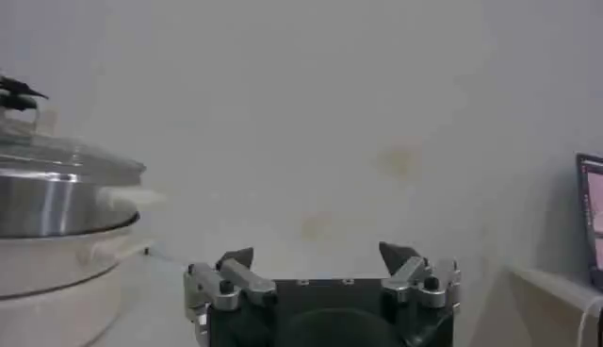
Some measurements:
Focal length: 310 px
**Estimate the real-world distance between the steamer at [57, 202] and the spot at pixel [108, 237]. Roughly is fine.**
7 cm

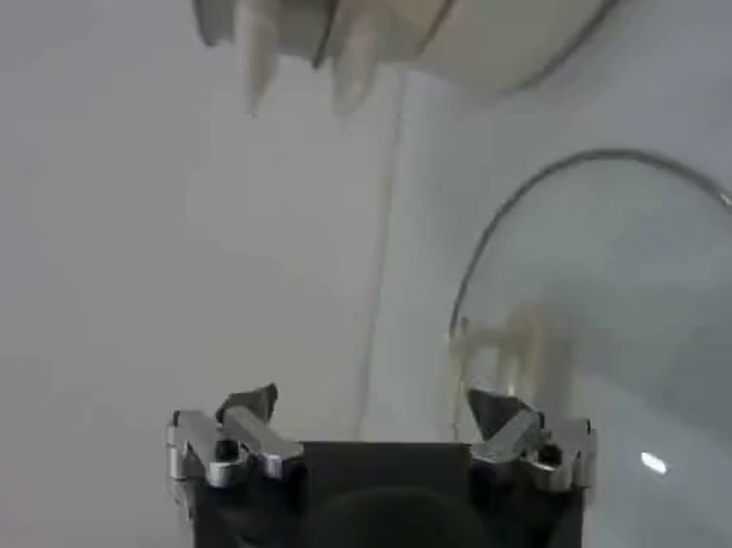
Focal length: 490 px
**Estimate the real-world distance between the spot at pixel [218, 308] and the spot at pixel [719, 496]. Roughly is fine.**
54 cm

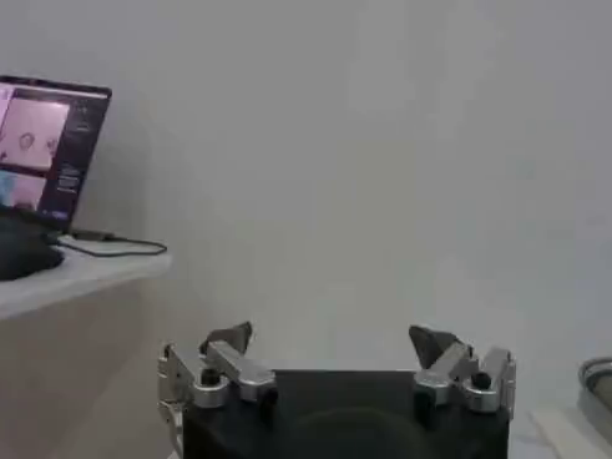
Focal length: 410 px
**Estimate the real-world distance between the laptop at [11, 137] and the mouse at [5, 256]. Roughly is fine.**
41 cm

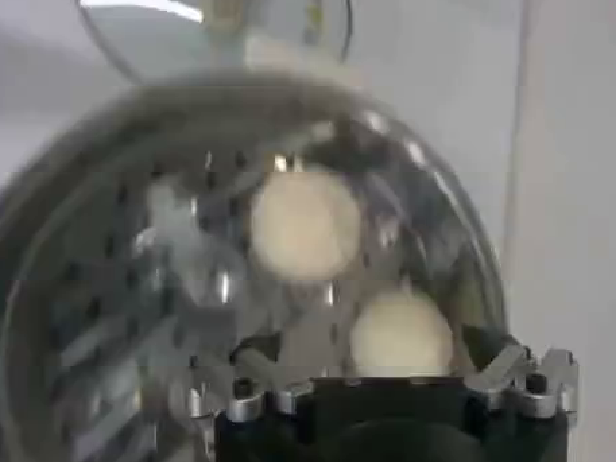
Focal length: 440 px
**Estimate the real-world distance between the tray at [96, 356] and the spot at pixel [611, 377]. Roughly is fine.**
43 cm

